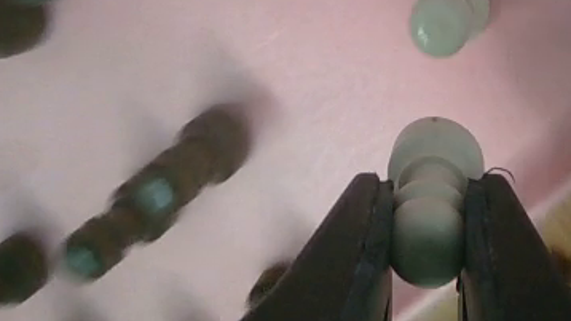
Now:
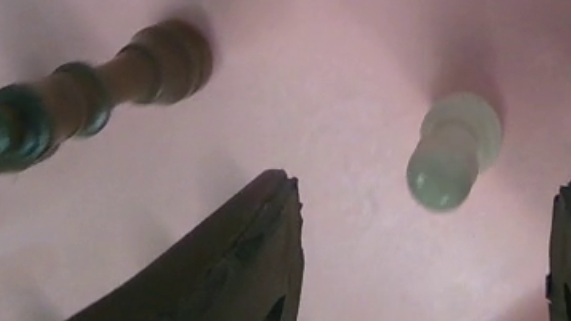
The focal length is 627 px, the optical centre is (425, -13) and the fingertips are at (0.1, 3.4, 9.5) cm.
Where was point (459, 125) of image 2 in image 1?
out of view
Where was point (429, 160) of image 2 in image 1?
[430, 12]
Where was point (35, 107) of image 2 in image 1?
out of view
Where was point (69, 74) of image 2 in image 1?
out of view
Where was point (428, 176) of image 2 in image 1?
[428, 26]
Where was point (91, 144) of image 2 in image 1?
[84, 25]
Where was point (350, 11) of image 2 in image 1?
out of view
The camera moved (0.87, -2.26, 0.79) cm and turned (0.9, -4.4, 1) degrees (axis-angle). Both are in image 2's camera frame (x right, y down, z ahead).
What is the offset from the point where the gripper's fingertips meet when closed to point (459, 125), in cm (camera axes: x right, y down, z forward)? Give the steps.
Match in image 1: out of view, so can't triangulate
Depth ~ 11.7 cm
Right of the camera = (x - centre x) * depth / focal length = (459 - 425) * 11.7 / 627 = 0.6 cm
Down from the camera = (y - centre y) * depth / focal length = (125 - (-13)) * 11.7 / 627 = 2.6 cm
Offset = (right, down, depth) - fingertips = (0.6, 2.6, 11.7) - (0.1, 3.4, 9.5) = (0.5, -0.8, 2.2) cm
Is that point where the fingertips would close? no
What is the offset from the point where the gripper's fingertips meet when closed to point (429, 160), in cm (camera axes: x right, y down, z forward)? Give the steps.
Match in image 1: (430, 12)
Lens distortion: small
With the camera's turn undone = (430, 12) rotated by (-0.9, 4.4, -1) degrees = (479, 21)
Disparity in y = 21 - 160 = -139 px
Pixels from centre = 21 - (-13) = 34 px
Depth = (focal length * move down - pixels from centre * move ahead) / disparity = (627 * (-2.26) - 34 * 0.79) / (-139) = (-1417.02 - 26.86) / (-139) = -1443.88 / (-139) = 10.4 cm
Right of the camera = (x - centre x) * depth / focal length = (429 - 425) * 10.4 / 627 = 0.1 cm
Down from the camera = (y - centre y) * depth / focal length = (160 - (-13)) * 10.4 / 627 = 2.9 cm
Offset = (right, down, depth) - fingertips = (0.1, 2.9, 10.4) - (0.1, 3.4, 9.5) = (0.0, -0.5, 0.9) cm
Is that point where the fingertips would close? maybe
